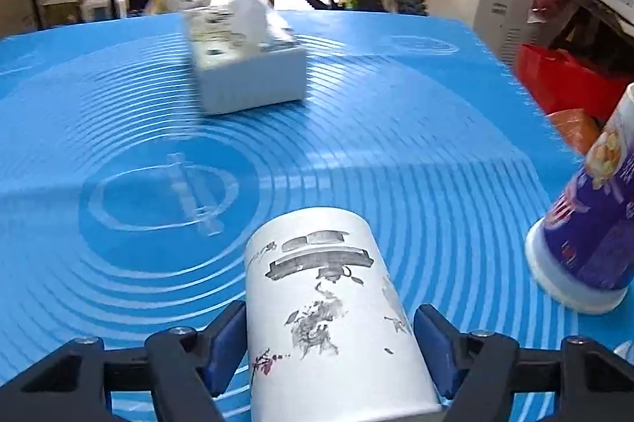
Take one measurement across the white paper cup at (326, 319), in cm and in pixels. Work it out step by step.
True size ≈ 4.8 cm
Edge pixels: (246, 321), (407, 317)
Size in the image = √((407 − 246)² + (321 − 317)²) = 161 px
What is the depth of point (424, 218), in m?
0.27
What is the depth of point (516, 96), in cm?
40.3
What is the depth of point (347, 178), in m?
0.29
